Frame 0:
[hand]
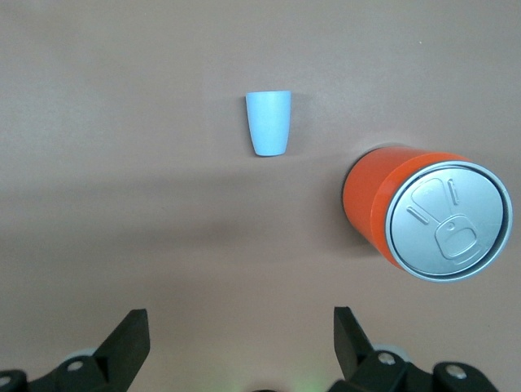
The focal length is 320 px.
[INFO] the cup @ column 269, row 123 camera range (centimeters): 50.2
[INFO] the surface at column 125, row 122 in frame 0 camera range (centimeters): 58.1
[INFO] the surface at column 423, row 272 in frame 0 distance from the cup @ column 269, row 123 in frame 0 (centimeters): 31.1
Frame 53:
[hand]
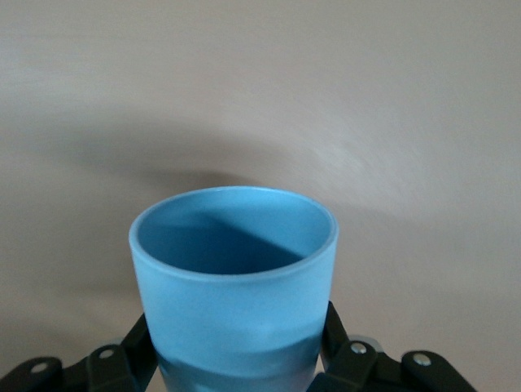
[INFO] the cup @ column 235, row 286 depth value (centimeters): 9.5
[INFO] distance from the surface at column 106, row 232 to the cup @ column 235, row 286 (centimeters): 16.6
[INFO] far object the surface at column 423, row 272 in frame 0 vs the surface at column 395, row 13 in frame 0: surface at column 395, row 13 in frame 0
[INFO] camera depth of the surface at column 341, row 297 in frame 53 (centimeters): 23.4
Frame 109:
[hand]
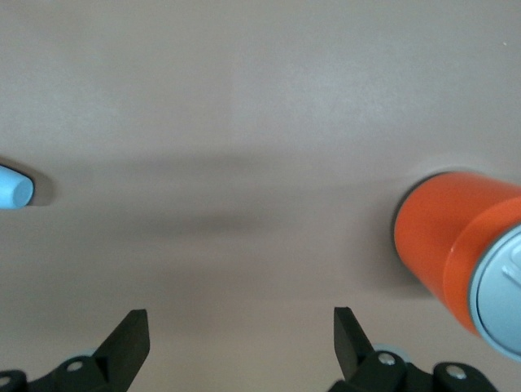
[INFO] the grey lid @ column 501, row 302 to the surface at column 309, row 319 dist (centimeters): 30.7
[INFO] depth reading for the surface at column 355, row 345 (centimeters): 11.6
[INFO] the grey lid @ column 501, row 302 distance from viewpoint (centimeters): 30.9
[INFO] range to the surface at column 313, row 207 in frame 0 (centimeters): 61.0
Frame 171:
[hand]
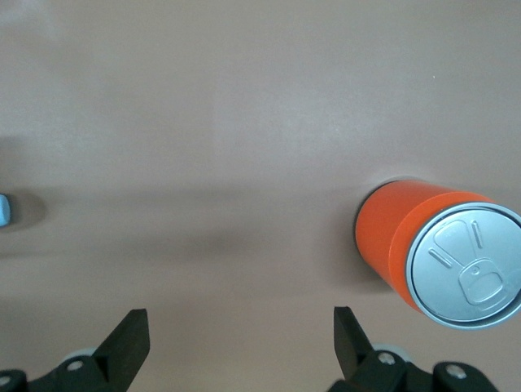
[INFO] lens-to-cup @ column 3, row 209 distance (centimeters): 55.8
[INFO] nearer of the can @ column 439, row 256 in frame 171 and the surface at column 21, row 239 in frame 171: can @ column 439, row 256 in frame 171
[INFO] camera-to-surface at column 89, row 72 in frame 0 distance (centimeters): 56.3
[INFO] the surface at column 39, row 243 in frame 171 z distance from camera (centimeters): 59.5
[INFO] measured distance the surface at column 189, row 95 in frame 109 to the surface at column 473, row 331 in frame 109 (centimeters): 46.9
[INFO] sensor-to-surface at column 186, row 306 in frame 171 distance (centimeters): 61.2
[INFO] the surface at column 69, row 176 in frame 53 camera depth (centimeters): 21.9
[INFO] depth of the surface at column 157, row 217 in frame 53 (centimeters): 13.8
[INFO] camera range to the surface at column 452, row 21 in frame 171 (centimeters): 52.8
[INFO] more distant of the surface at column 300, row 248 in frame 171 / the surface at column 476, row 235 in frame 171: surface at column 300, row 248 in frame 171
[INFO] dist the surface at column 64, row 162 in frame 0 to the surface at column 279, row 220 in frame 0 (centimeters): 42.7
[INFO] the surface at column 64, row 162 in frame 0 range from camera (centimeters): 59.8
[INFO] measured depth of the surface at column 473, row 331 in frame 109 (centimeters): 33.0
